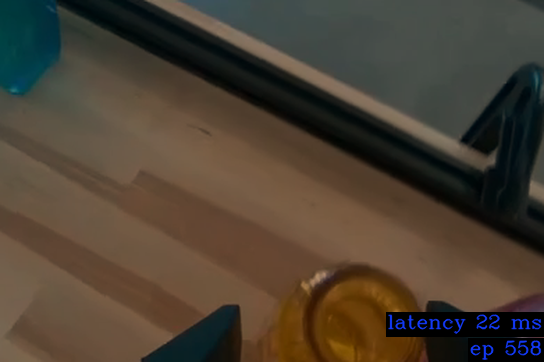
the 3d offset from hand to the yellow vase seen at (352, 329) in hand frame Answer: 0.009 metres right; 0.020 metres down; 0.031 metres forward
